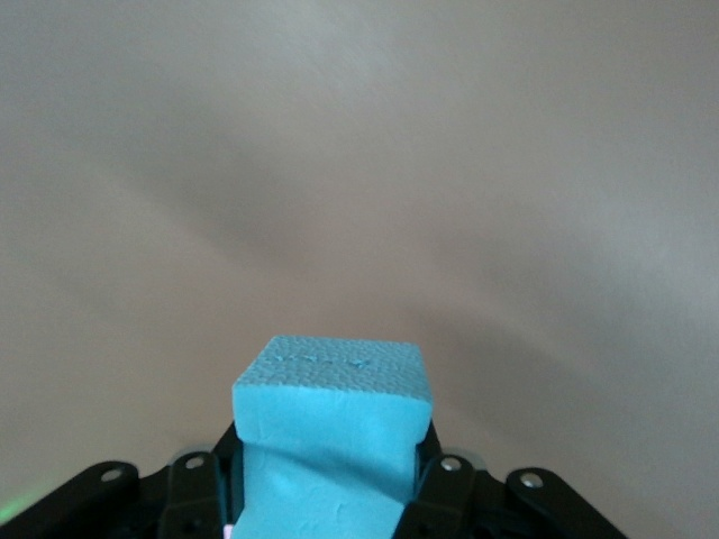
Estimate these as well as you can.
1. Find the depth of the light blue block at column 333, row 434. Give it in centimetres.
12.2 centimeters
2. Find the depth of the spot at pixel column 110, row 108. Give it in centimetres.
35.6 centimeters
3. Find the depth of the spot at pixel column 284, row 25. Give it in centimetres.
31.7 centimeters
4. Find the depth of the spot at pixel column 225, row 506. Give it in centimetres.
12.0 centimeters
